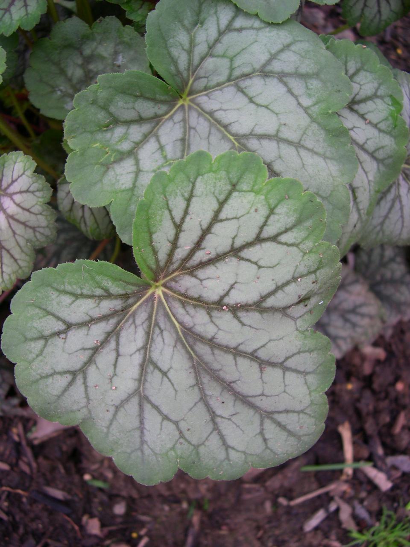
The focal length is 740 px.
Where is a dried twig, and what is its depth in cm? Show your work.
Location: (347, 448)
Edge pixels: (345, 421), (348, 479)
Apparent size = √((348 − 345)² + (479 − 421)²) = 58 px
Real size ≈ 2.3 cm
Distance from the camera = focal length × real size / apparent size = 740 × 2.3 / 58 = 29.3 cm
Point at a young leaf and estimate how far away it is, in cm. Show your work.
Location: (80, 60)
Edge pixels: (28, 89), (134, 31)
Apparent size = √((134 − 28)² + (89 − 31)²) = 121 px
Real size ≈ 3.8 cm
Distance from the camera = focal length × real size / apparent size = 740 × 3.8 / 121 = 23.2 cm
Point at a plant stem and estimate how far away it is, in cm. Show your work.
Location: (336, 466)
Edge pixels: (300, 469), (372, 464)
Apparent size = √((372 − 300)² + (469 − 464)²) = 72 px
Real size ≈ 2.7 cm
Distance from the camera = focal length × real size / apparent size = 740 × 2.7 / 72 = 27.8 cm
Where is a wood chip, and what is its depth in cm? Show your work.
Location: (324, 490)
Edge pixels: (279, 502), (347, 484)
Apparent size = √((347 − 279)² + (502 − 484)²) = 70 px
Real size ≈ 2.6 cm
Distance from the camera = focal length × real size / apparent size = 740 × 2.6 / 70 = 27.5 cm
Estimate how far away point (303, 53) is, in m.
0.213
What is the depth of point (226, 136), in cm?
21.3
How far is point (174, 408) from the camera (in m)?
0.206
